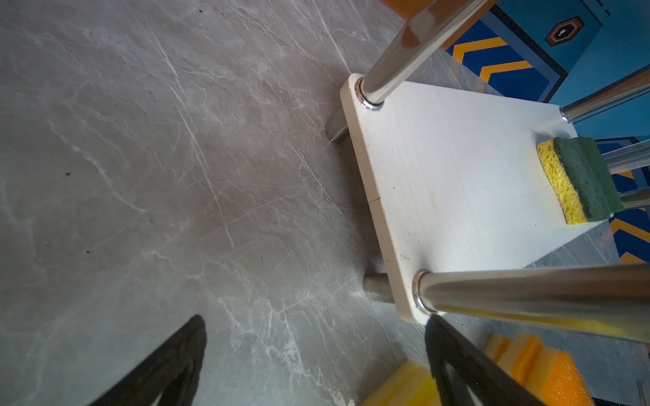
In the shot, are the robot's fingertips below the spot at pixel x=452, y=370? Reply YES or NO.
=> NO.
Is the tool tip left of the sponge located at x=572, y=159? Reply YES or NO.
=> YES.
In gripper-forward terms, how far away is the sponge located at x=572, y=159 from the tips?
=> 23.5 cm.
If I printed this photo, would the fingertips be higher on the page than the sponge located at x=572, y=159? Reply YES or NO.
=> NO.
